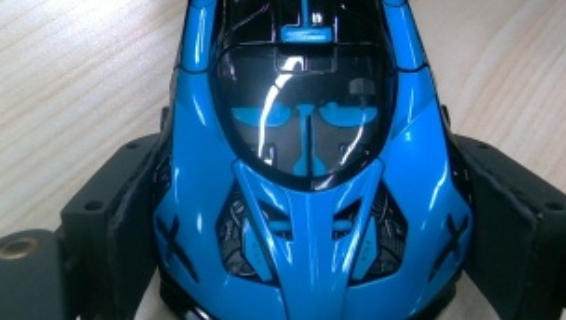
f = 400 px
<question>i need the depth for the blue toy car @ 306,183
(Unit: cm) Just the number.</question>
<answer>7.5</answer>
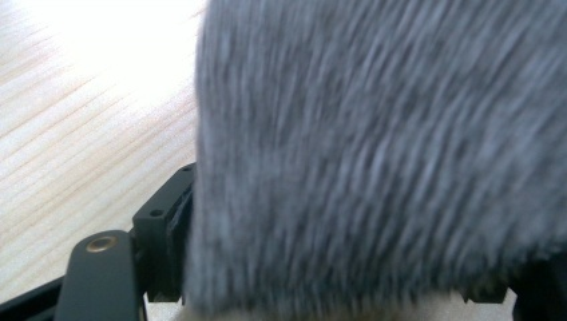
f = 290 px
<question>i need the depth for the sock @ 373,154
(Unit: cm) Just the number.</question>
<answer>5.9</answer>
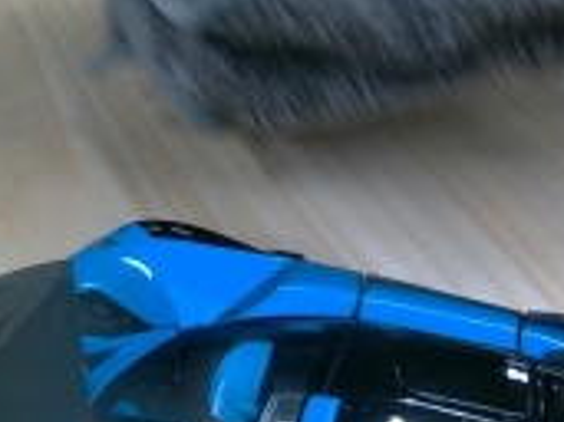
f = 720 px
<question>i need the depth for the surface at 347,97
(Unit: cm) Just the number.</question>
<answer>13.6</answer>
